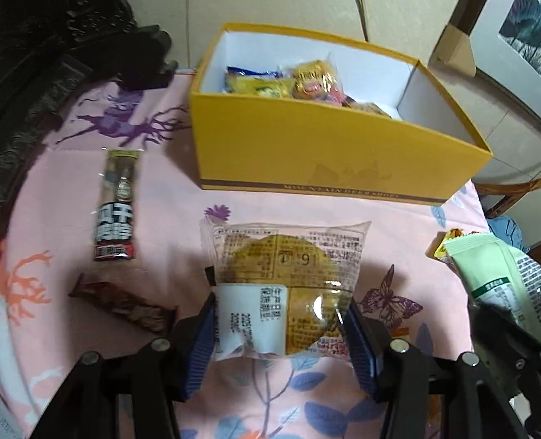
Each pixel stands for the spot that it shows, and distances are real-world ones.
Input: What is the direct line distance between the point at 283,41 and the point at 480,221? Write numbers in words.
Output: forty-one centimetres
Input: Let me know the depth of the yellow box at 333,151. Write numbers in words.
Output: twenty-two centimetres
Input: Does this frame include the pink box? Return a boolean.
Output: false
